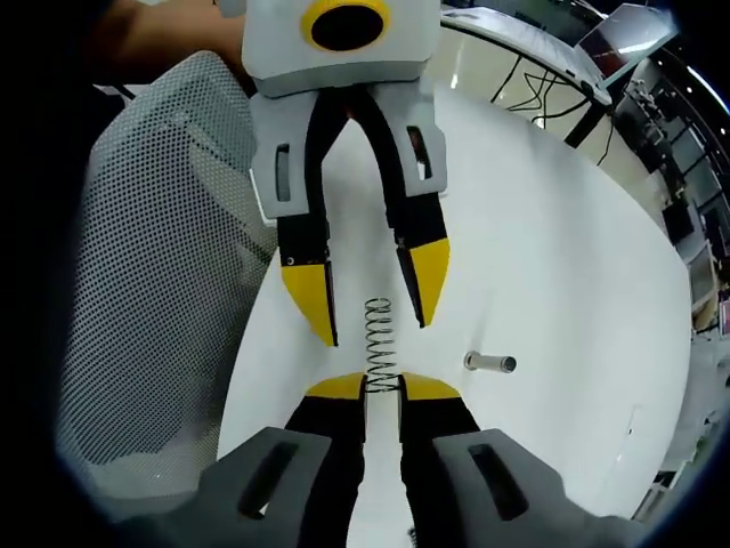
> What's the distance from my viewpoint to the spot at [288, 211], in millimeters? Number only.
99
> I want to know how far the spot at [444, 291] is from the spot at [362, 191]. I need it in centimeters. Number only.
12.5
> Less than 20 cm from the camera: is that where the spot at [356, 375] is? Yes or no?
Yes.
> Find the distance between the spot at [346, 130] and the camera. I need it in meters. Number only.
0.260
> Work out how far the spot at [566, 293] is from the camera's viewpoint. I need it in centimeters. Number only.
21.1
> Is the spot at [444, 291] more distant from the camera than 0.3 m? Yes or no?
No.
